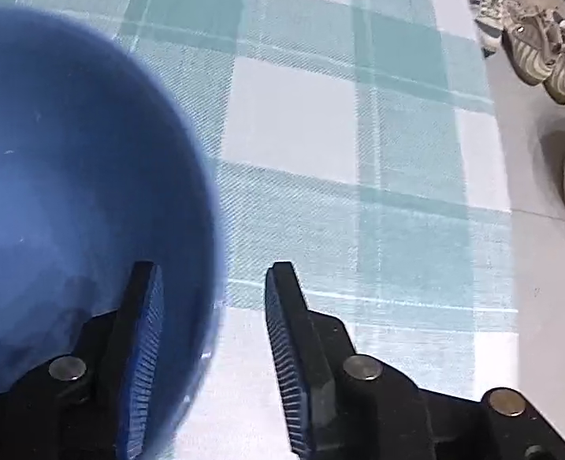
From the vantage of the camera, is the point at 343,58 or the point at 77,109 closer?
the point at 77,109

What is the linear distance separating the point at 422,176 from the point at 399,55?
0.309 ft

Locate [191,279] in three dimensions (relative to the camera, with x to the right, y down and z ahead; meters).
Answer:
(-0.025, 0.014, 0.132)

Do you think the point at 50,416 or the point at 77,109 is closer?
the point at 50,416

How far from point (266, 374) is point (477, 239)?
148 mm

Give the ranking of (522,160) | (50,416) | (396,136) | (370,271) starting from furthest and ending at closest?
1. (522,160)
2. (396,136)
3. (370,271)
4. (50,416)

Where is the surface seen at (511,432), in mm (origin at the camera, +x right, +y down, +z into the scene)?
(37, 33, 67)

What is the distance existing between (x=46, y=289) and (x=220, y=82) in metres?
0.154

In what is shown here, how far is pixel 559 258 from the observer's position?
86.7cm

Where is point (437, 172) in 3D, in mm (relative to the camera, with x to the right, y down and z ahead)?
(96, -33, 284)

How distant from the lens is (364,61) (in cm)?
30.2

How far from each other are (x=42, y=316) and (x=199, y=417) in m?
0.081

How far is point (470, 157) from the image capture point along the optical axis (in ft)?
0.973

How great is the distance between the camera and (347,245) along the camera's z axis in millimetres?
250

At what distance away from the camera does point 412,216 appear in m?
0.268

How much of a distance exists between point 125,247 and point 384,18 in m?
0.259

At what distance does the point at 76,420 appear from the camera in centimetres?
7.0

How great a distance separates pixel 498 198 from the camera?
29.0 cm

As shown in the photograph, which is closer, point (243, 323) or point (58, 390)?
point (58, 390)

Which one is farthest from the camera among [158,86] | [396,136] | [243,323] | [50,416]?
[396,136]

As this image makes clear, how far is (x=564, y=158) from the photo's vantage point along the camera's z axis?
3.198ft

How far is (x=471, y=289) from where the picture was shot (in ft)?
0.855

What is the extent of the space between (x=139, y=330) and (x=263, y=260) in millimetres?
147
